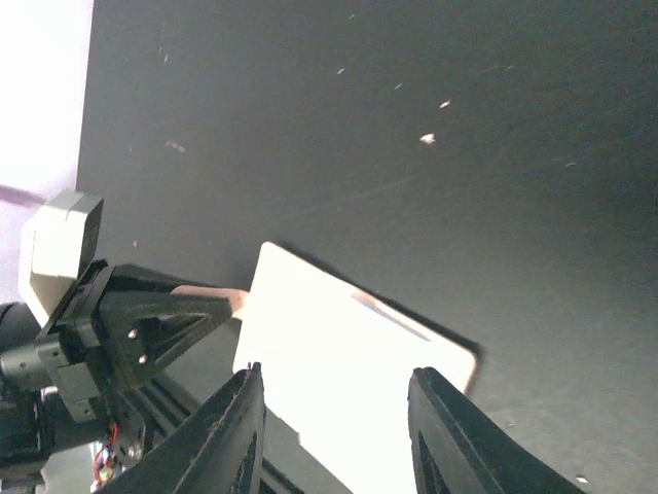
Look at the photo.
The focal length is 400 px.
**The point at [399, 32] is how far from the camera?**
218 millimeters

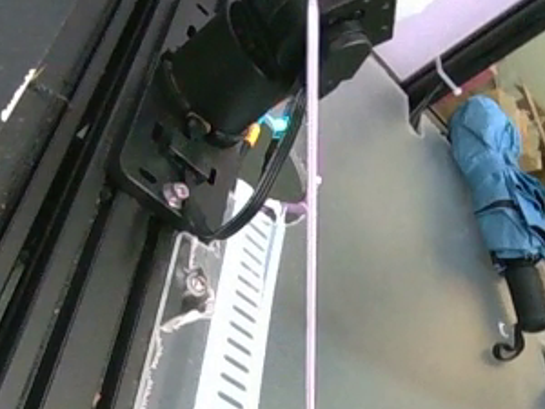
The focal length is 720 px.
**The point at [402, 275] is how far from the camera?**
562 millimeters

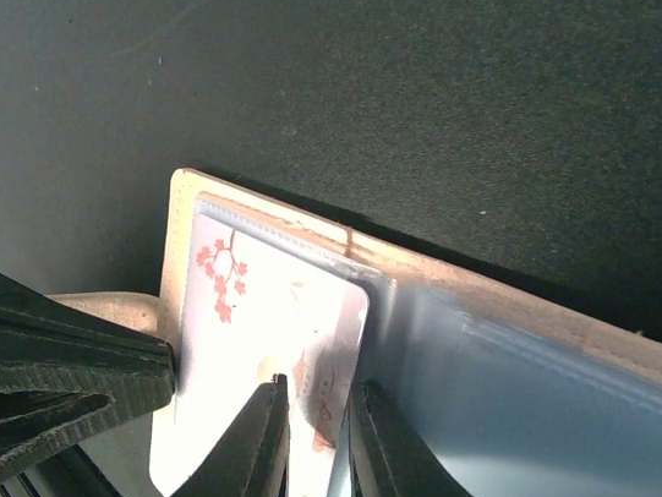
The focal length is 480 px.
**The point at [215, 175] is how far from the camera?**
120 millimeters

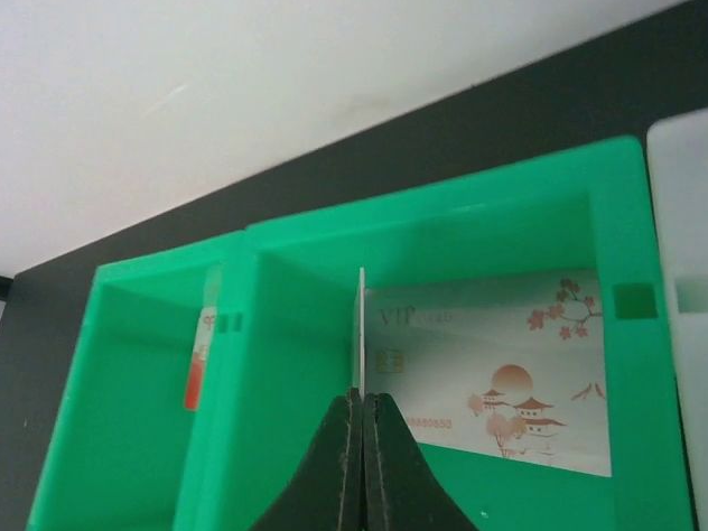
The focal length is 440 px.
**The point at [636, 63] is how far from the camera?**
170 millimeters

